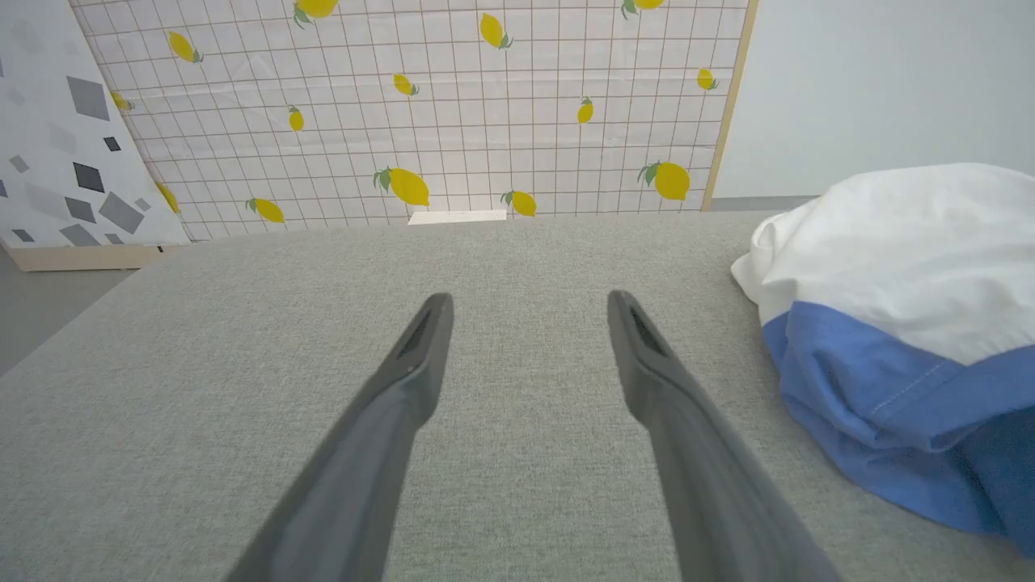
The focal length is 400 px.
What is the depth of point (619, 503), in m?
0.165
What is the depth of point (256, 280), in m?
0.322
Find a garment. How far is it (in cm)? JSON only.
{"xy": [898, 266], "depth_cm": 17.9}
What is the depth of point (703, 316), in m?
0.255
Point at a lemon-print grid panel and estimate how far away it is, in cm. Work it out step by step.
Position in the image: (453, 113)
Edges: (124, 120), (721, 120)
Apparent span = 721 - 124 = 597 px
Physical span ≈ 124.4 cm
Depth = focal length * physical span / apparent span = 400 * 124.4 / 597 = 83.4 cm
